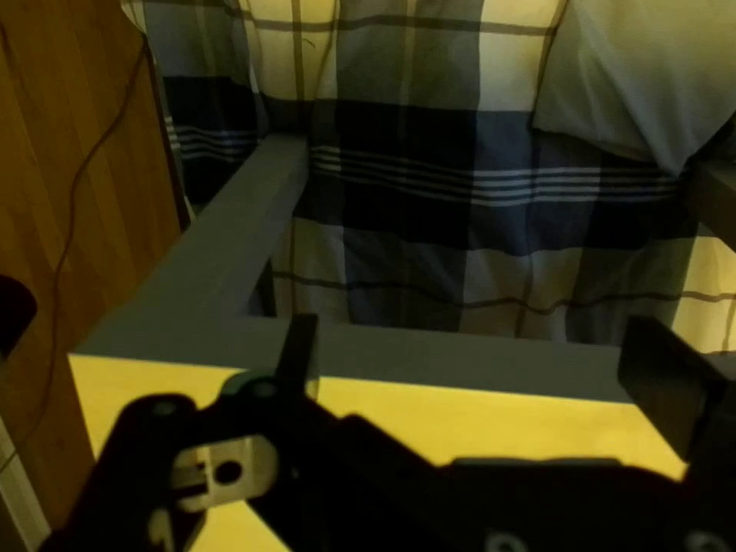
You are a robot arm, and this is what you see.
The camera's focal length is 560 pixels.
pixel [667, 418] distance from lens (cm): 14
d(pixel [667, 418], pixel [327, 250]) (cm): 56
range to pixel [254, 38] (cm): 59
